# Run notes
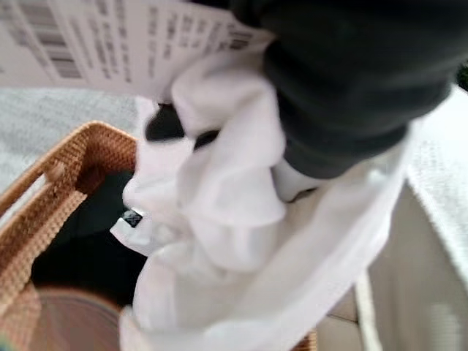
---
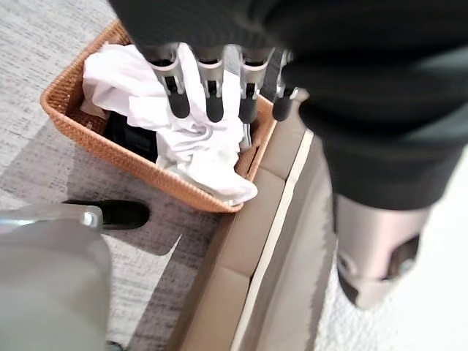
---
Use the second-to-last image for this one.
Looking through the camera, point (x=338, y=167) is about 99 millimeters away.
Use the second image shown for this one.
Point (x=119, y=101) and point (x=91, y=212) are 207 millimeters apart.
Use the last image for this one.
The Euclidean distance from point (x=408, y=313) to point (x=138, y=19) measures 410 millimeters.
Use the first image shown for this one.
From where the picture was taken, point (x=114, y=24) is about 76 millimeters away.
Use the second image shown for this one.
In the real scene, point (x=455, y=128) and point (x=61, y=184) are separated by 684 millimeters, point to point.
